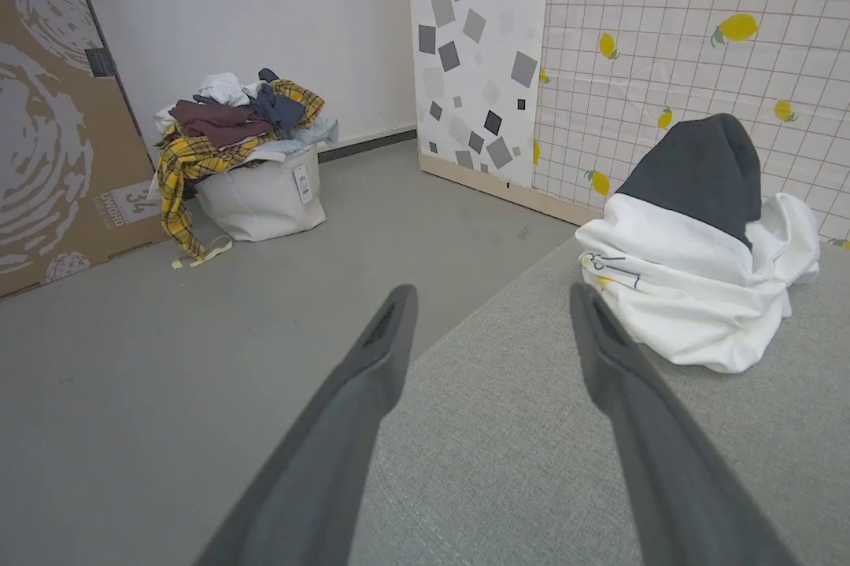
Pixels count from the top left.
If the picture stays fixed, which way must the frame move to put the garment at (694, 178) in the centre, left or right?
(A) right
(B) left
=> A
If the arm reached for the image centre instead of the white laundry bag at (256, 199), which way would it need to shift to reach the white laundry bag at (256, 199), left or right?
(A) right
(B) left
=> B
